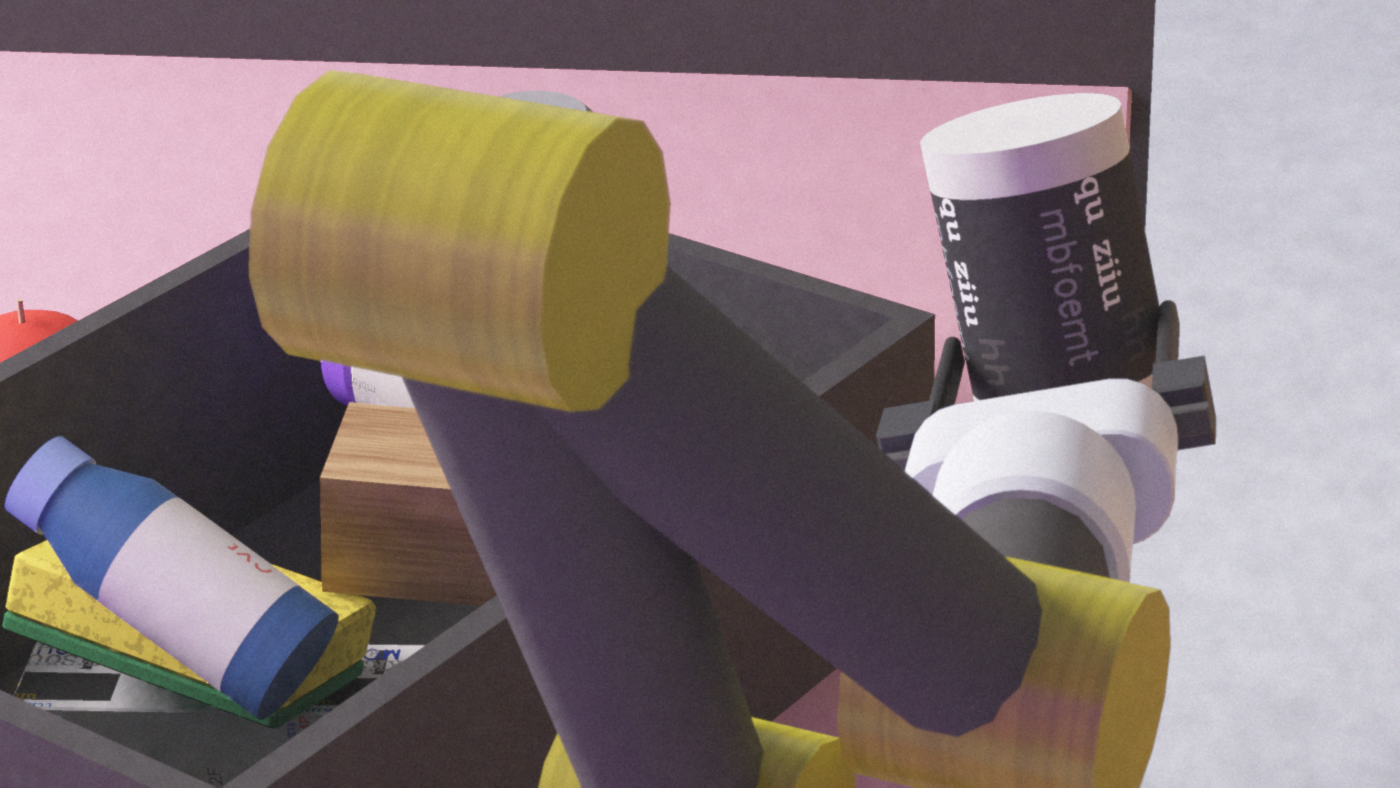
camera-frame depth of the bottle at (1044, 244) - 42.5 inches
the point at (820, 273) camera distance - 61.1 inches
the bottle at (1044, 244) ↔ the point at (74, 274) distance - 24.8 inches
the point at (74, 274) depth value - 61.7 inches
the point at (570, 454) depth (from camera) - 28.6 inches
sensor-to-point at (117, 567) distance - 43.0 inches
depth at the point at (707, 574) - 46.2 inches
